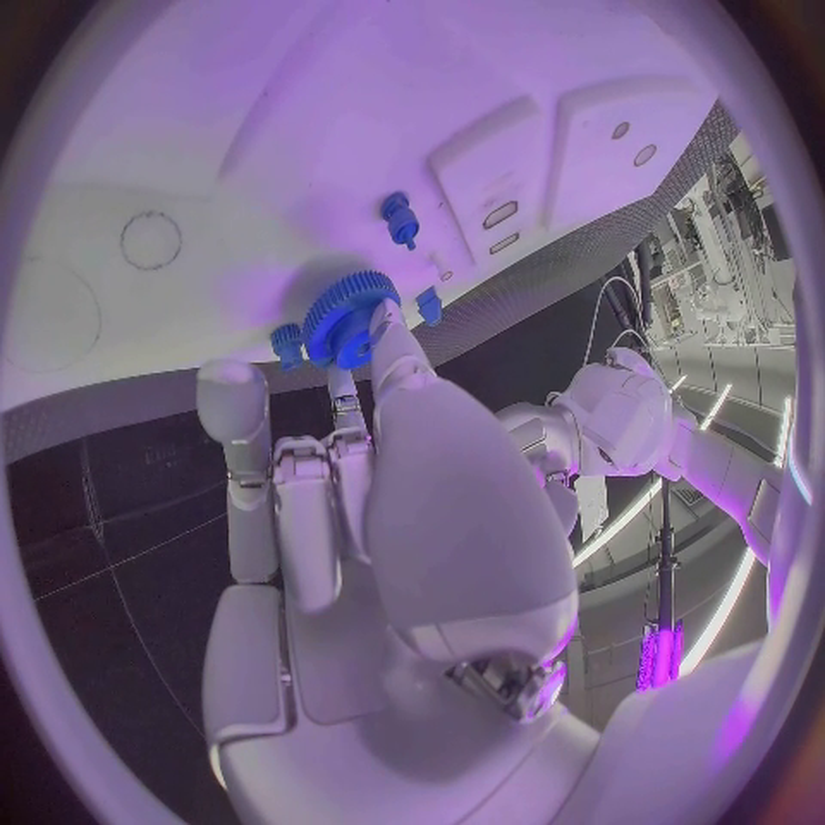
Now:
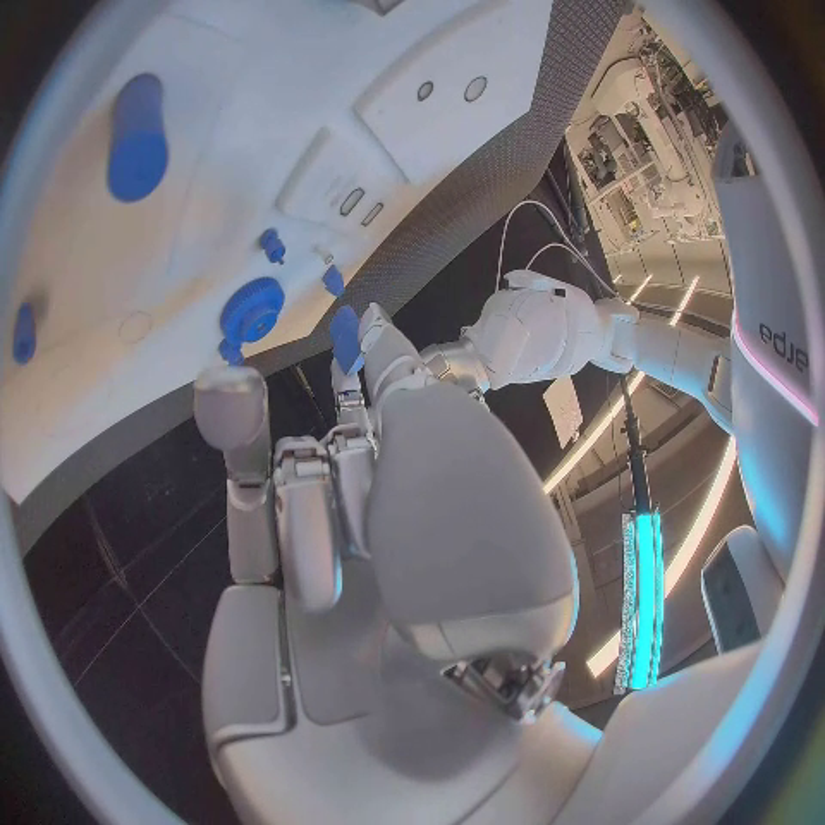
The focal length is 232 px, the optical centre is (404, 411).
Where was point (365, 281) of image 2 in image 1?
[445, 319]
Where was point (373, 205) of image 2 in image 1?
[511, 232]
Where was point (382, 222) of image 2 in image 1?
[504, 256]
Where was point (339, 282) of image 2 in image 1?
[438, 309]
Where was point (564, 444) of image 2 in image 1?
[586, 537]
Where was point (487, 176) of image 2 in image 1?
[589, 247]
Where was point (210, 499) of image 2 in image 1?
[213, 491]
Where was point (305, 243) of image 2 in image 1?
[427, 240]
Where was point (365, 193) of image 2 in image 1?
[516, 212]
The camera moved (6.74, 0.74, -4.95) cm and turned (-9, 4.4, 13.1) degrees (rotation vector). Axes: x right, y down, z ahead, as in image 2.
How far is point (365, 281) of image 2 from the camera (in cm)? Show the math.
Same point in image 1: (445, 319)
Lens distortion: too large to triangulate
Depth ≈ 34.9 cm
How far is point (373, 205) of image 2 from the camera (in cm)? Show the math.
Same point in image 1: (511, 232)
Lens distortion: too large to triangulate
Depth ≈ 17.8 cm
